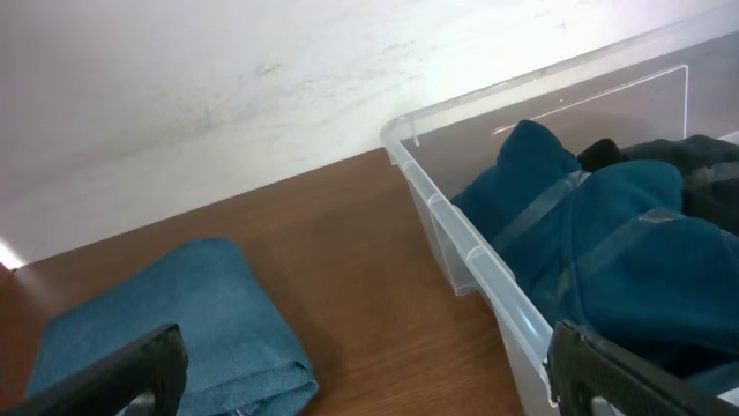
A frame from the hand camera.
<question>Moving the container @ (x=648, y=90) toward the blue cloth @ (x=196, y=290): up or down, as seen in the picture?</question>
<answer>down</answer>
<question>Seen in this image, does the gripper lie left or right of the container @ (x=648, y=90)?</question>
<answer>left</answer>
<question>Compared with the blue cloth @ (x=196, y=290), which side is the container @ (x=648, y=90) on in the image, left or right?</question>
<answer>right</answer>
